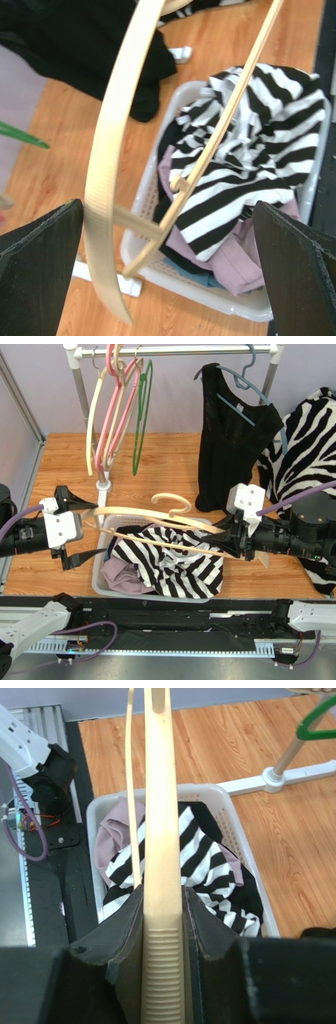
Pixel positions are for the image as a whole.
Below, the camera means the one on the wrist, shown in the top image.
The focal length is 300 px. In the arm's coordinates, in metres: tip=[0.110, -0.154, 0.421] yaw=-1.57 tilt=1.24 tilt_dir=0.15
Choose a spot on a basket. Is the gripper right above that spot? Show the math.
Basket: pixel (218, 297)
Where the gripper would land: (266, 258)
Offset right in the picture ≈ -0.057 m
Offset up in the picture ≈ -0.057 m
Picture right, in the arm's axes = (cos(yaw), sin(yaw)) = (cos(-1.57), sin(-1.57)) = (0.001, -1.000)
Picture up, in the arm's axes = (-sin(yaw), cos(yaw)) = (1.000, 0.001)
Move = offset right × picture right + offset up × picture up = -0.057 × (0.001, -1.000) + (-0.057) × (1.000, 0.001) = (-0.057, 0.057) m
Goal = tip + move = (0.110, -0.154) + (-0.057, 0.057) = (0.053, -0.097) m
Length of the move = √((-0.057)² + 0.057²) = 0.081 m
Lined up (within 0.02 m)? 0.081 ≥ 0.02, so no
